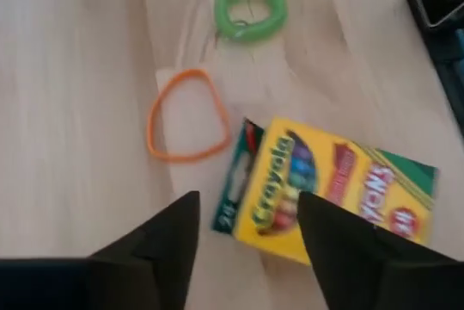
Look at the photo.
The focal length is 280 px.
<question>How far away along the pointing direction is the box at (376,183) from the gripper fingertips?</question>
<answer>1.5 in</answer>
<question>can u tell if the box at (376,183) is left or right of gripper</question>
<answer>Right</answer>
